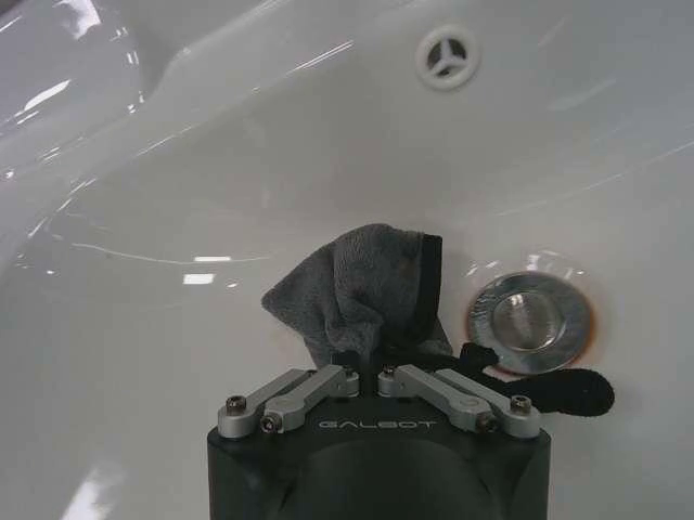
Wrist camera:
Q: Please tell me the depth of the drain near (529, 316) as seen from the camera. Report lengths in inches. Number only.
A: 9
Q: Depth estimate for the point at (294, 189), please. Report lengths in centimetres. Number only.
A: 25
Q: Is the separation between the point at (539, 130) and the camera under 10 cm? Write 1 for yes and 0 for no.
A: 0
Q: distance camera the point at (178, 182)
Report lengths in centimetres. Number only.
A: 25
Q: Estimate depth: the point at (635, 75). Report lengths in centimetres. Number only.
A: 19
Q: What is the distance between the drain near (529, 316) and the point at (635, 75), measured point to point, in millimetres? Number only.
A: 125
